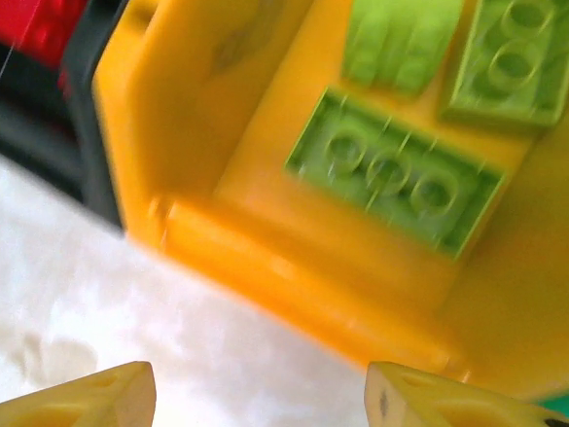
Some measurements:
Question: Would shoving the lime green lego at (386, 168) rightward bring it closer to the middle of the picture?
Answer: no

Question: The lime green lego at (386, 168) would linger in the frame longest under a pan in which direction, left or right?
Answer: right

